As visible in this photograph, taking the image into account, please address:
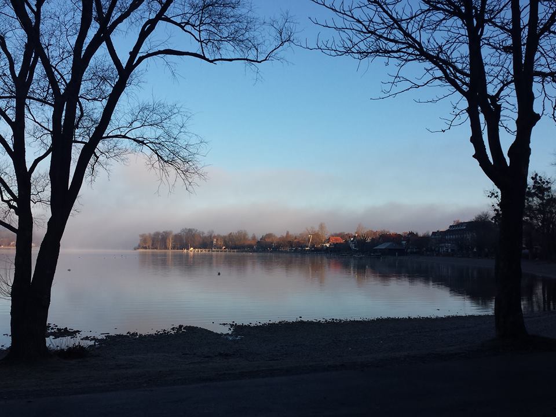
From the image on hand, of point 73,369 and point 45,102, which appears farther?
point 45,102

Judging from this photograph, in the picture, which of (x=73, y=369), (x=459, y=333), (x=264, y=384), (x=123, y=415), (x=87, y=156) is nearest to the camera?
(x=123, y=415)

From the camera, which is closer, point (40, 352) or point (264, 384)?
point (264, 384)

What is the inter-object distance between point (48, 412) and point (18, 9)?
8.37 metres

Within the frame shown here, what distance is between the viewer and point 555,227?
68.3 metres

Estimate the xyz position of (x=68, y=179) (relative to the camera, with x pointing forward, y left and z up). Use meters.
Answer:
(10.35, 4.39, 0.61)

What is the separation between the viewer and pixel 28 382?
7230 mm

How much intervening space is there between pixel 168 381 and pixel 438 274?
6033 cm

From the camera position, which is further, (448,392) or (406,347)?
(406,347)

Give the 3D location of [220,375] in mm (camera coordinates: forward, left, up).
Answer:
(6801, 792, -2297)

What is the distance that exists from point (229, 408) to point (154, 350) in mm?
8879

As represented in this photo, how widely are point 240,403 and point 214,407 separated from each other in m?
0.30

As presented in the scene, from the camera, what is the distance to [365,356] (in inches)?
344

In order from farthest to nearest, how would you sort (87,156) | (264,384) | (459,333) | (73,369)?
(459,333)
(87,156)
(73,369)
(264,384)

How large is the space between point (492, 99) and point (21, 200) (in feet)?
32.3

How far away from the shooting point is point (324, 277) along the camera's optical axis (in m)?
54.6

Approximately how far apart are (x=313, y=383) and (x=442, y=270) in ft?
235

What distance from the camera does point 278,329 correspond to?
60.8 ft

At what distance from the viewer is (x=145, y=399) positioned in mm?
5648

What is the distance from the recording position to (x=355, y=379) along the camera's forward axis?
6.42 meters

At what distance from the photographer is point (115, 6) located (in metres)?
10.6

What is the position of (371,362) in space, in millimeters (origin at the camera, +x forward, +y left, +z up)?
(7566, -1431, -2352)

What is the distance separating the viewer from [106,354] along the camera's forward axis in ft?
40.0
